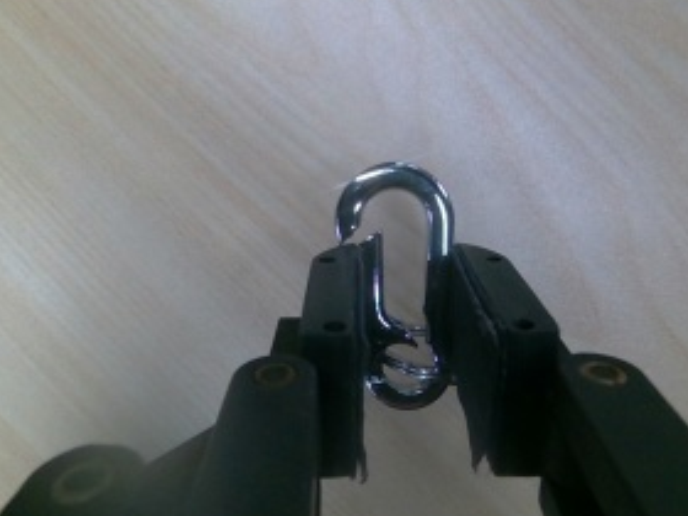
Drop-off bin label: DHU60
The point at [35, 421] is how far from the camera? About 5.9 inches from the camera.
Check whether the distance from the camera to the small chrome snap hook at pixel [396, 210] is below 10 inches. yes
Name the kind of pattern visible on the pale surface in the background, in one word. Woodgrain
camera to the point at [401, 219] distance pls 4.7 inches from the camera.
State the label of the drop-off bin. The drop-off bin is labelled DHU60.
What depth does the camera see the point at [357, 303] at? Close to 3.5 inches.
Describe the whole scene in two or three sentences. Two black gripper fingers reach in from the bottom of the view and hold a shiny metal snap hook between them. The hook's curved end points away from the gripper. Behind it is a pale, wood-patterned surface with nothing else on it.
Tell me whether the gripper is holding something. Yes, it is holding something.
